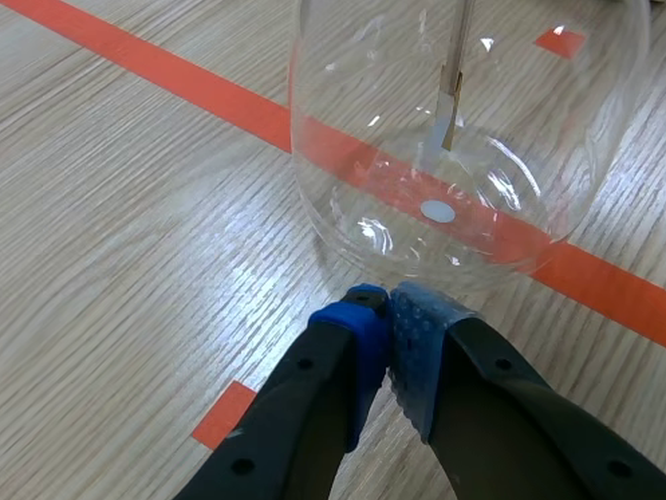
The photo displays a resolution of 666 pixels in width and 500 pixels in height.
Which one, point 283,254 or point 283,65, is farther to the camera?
point 283,65

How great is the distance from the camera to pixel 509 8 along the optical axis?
10.21 inches

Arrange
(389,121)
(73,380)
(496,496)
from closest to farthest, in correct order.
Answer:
1. (496,496)
2. (73,380)
3. (389,121)

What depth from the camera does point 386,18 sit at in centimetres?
26.0

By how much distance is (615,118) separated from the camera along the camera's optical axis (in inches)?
8.27

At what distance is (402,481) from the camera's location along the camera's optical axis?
0.441ft

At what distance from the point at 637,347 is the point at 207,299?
134mm

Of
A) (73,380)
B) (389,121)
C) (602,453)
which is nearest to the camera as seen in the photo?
(602,453)

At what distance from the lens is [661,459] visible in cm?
13.3

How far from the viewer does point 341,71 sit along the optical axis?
0.782 feet

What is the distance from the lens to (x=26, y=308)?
175 mm

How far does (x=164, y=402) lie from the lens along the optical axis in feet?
0.500

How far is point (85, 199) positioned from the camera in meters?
0.203

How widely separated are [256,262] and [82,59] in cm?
15.3

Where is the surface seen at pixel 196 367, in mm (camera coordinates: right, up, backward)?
(-41, -36, -158)

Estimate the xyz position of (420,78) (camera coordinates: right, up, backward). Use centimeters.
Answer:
(3.8, 7.4, -23.2)

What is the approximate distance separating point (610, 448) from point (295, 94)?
0.188 metres

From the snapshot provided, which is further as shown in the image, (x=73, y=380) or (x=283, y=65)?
(x=283, y=65)

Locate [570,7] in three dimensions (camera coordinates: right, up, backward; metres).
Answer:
(0.114, 0.117, -0.257)

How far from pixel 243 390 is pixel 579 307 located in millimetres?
106

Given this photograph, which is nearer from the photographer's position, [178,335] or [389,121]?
[178,335]

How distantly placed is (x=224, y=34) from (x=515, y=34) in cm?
13.7

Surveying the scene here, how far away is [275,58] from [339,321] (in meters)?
0.161
